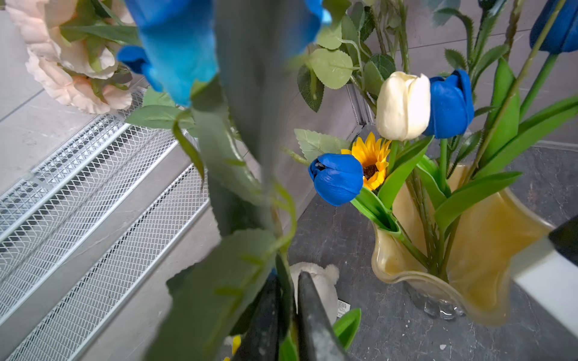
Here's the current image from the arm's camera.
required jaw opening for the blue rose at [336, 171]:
3.8 centimeters
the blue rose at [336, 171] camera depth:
14.1 centimeters
